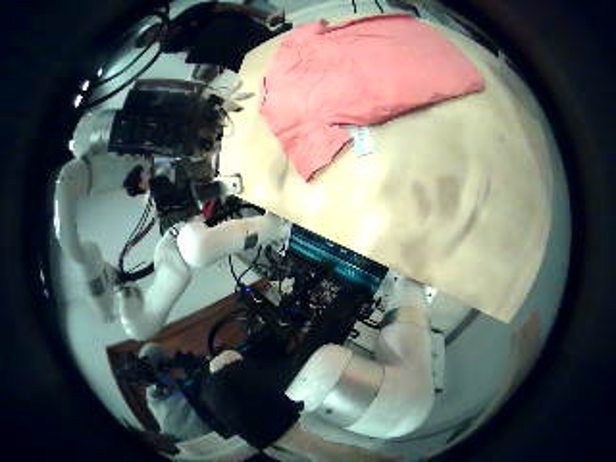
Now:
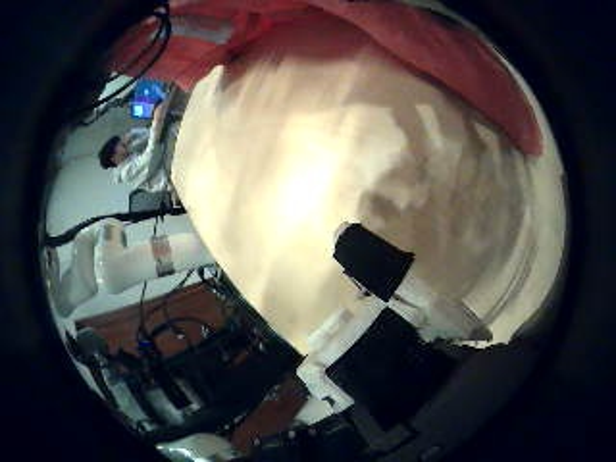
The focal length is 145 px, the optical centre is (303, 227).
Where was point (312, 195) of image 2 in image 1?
[363, 156]
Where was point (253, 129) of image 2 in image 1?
[317, 133]
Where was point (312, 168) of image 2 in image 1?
[360, 145]
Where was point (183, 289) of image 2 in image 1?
[226, 298]
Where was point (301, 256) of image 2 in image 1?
[364, 187]
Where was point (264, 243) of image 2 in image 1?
[340, 189]
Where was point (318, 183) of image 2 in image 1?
[364, 151]
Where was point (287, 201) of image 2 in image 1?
[350, 163]
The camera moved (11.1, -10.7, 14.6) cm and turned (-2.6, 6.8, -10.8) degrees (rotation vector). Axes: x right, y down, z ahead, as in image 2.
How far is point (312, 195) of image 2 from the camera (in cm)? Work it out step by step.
In image 1: (363, 156)
Lens distortion: too large to triangulate
Depth by eye ≈ 13.6 cm
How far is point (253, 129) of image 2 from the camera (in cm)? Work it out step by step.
In image 1: (317, 133)
Lens distortion: too large to triangulate
Depth by eye ≈ 16.9 cm
